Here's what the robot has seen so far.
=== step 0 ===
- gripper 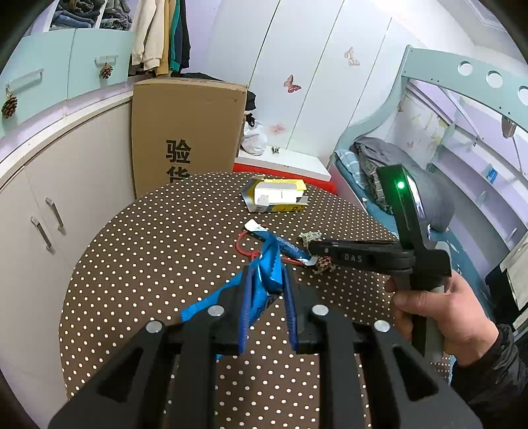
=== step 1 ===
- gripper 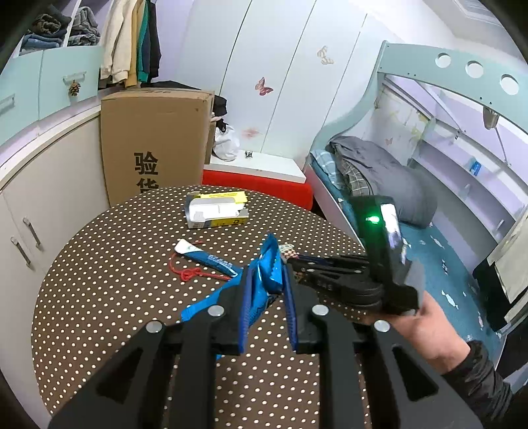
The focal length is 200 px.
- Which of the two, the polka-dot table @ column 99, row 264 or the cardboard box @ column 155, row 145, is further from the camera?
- The cardboard box is deeper.
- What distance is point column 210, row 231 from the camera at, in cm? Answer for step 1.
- 30.7 centimetres or so.
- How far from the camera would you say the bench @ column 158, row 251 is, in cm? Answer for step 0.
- I'd say 21.4 centimetres.
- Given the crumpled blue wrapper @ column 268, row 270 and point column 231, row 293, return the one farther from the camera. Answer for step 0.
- I'd go with the crumpled blue wrapper @ column 268, row 270.
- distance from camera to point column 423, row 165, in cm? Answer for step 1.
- Approximately 150.4 centimetres.
